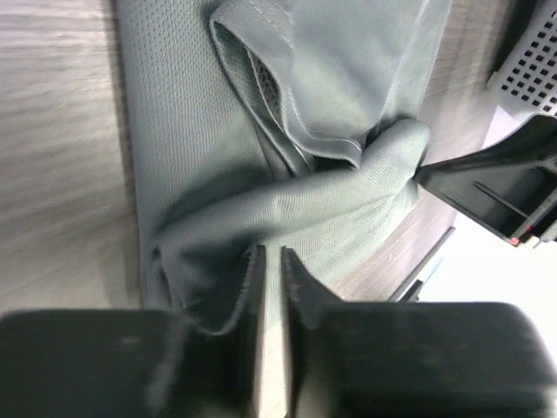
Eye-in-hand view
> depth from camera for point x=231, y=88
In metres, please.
It's 0.123 m away.
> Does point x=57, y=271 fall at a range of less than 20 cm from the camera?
yes
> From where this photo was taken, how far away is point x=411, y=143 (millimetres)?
Point x=411, y=143 sits about 229 mm away.
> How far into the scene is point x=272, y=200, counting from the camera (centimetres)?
It's roughly 13.8 cm from the lens.
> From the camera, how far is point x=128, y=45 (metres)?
Approximately 0.094 m.
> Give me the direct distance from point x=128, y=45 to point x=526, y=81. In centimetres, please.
It's about 47.6 cm.
